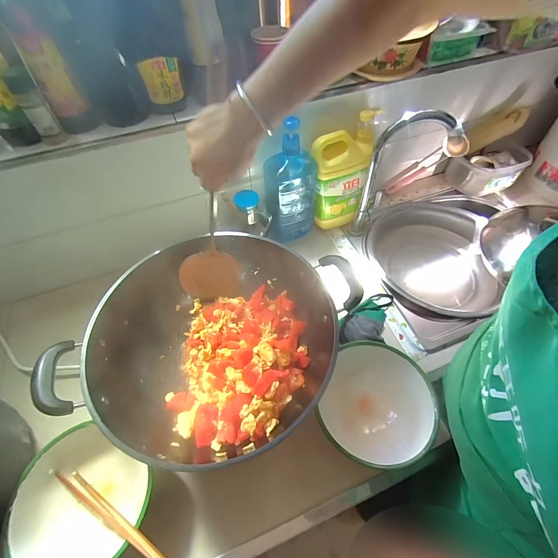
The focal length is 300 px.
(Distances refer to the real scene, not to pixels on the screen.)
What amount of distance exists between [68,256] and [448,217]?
924mm

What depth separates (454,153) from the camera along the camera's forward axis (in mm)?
584

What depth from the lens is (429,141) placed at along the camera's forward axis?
0.78 metres

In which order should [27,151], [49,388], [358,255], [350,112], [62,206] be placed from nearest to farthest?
[49,388] < [27,151] < [62,206] < [350,112] < [358,255]

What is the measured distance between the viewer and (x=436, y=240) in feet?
2.69

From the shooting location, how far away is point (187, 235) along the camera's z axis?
702 millimetres

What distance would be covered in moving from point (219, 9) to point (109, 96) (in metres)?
0.22

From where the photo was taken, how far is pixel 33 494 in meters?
0.42

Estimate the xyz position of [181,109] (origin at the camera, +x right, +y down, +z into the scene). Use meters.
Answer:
(-0.174, -0.302, 0.533)

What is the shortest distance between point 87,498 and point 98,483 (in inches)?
1.47

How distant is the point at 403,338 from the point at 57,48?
737mm

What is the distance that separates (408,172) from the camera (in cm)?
83.2

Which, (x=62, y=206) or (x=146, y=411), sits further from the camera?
(x=62, y=206)

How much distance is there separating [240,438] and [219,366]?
105 millimetres

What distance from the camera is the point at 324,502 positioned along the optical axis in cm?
45.4

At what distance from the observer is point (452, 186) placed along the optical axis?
0.84m

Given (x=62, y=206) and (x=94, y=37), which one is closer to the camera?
(x=94, y=37)

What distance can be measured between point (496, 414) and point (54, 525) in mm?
554

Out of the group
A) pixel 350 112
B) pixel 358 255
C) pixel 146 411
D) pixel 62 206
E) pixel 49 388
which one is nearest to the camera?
pixel 49 388

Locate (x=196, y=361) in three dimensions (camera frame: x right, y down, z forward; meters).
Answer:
(-0.137, 0.137, 0.496)

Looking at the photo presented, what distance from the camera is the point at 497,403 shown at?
255 mm

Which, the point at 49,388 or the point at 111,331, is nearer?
the point at 49,388

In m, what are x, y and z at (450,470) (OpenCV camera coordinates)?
(0.277, 0.310, 0.486)
